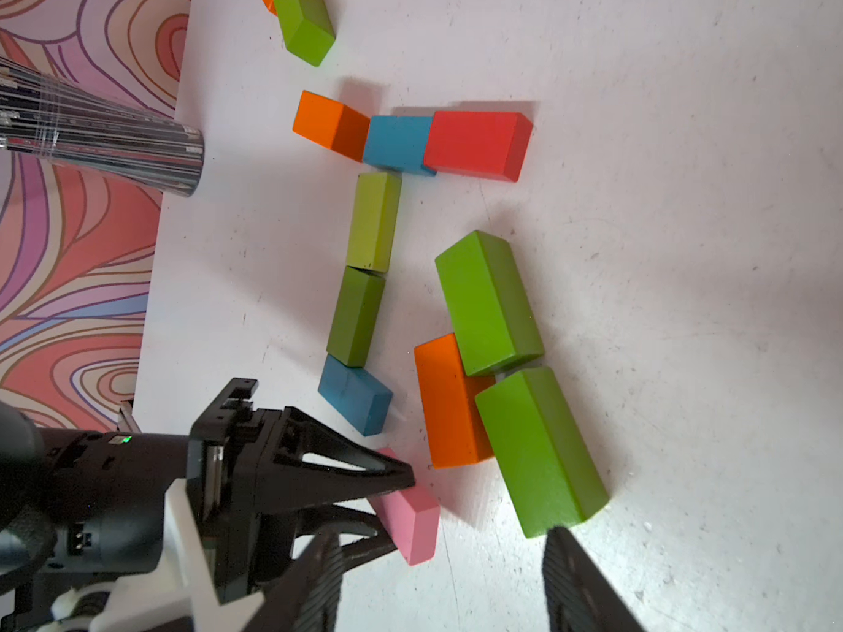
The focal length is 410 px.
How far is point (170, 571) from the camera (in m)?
0.154
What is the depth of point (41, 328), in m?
0.594
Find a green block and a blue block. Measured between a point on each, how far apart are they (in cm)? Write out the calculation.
Green block: pixel (541, 452), depth ≈ 17.2 cm
Blue block: pixel (353, 390), depth ≈ 27.5 cm
Offset in the image plane ≈ 10.2 cm
Depth offset = 27.5 - 17.2 = 10.3 cm
Straight-line distance = √(offset in the image plane² + depth offset²) = √(10.2² + 10.3²) = 14.5 cm
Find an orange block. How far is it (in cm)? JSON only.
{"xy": [459, 444], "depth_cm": 20.0}
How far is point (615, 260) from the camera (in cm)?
18.5
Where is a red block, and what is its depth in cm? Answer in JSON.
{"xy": [475, 145], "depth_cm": 22.1}
